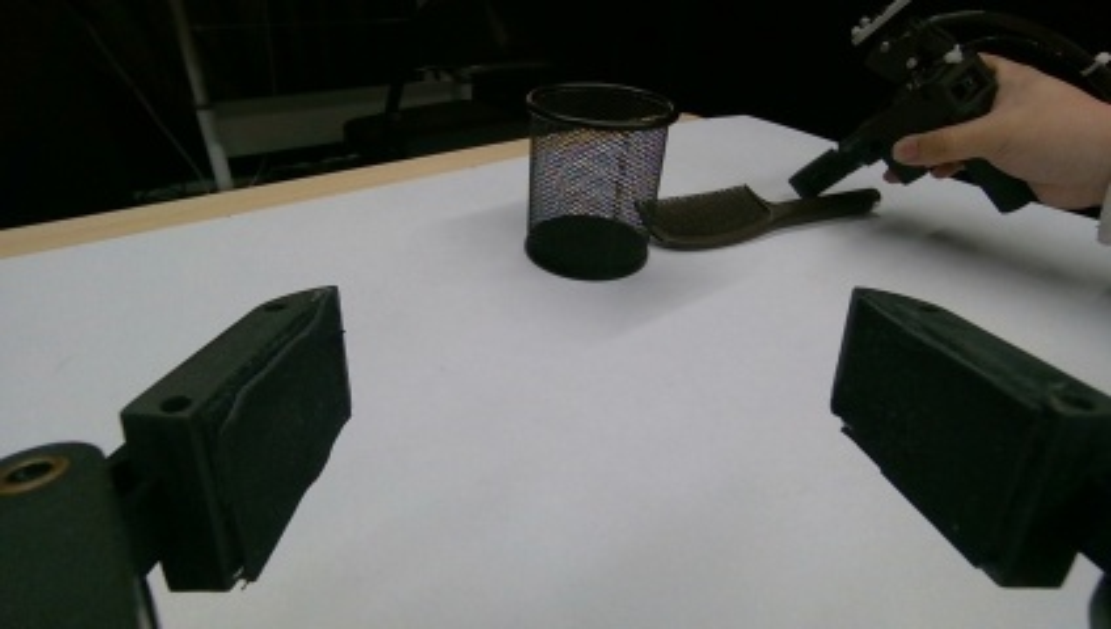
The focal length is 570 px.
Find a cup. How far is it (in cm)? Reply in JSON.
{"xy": [598, 124], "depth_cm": 29.9}
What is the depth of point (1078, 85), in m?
0.385
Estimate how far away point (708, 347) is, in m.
0.310
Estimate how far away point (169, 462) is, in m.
0.063
